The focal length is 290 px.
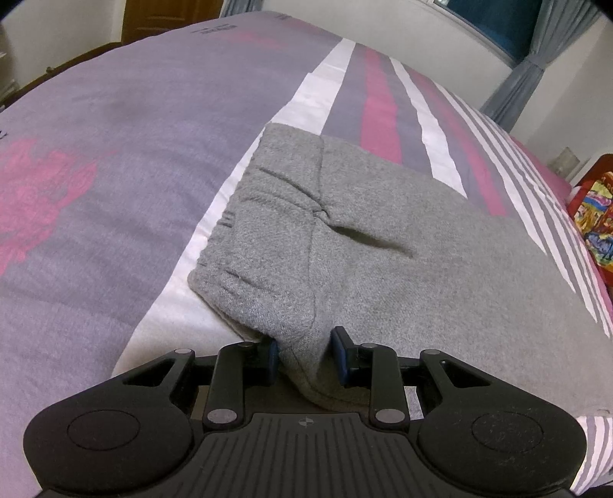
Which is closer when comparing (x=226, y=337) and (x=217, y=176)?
(x=226, y=337)

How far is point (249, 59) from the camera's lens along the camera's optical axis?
354 millimetres

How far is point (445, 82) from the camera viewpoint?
146.6 centimetres

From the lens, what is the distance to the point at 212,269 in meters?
0.143

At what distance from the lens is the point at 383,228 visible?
198mm

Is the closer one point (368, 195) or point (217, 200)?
point (217, 200)

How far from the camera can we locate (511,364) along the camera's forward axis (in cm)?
17.0

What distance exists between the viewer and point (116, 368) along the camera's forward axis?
10.2 centimetres

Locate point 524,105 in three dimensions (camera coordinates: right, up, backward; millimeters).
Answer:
(1483, 1083, -1338)

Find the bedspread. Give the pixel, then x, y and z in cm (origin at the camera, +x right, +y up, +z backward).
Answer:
[96,192], at (-13.8, 4.6, -14.6)

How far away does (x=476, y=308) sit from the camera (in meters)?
0.190

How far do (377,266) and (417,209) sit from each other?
0.082 m

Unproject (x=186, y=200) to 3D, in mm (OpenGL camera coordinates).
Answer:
(-76, 39, -168)

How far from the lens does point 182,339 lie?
0.124m

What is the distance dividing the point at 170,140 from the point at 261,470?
0.740 feet

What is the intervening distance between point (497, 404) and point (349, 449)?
41mm

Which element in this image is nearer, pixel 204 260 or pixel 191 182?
pixel 204 260

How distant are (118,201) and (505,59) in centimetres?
225.0
